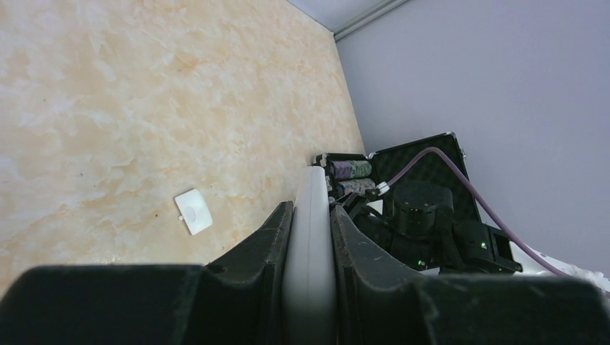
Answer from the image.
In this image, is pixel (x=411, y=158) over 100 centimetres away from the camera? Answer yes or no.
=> No
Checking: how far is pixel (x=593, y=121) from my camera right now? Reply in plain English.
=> In this image, the depth of pixel (x=593, y=121) is roughly 65.4 centimetres.
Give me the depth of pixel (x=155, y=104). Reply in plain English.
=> The estimated depth of pixel (x=155, y=104) from the camera is 36.8 centimetres.
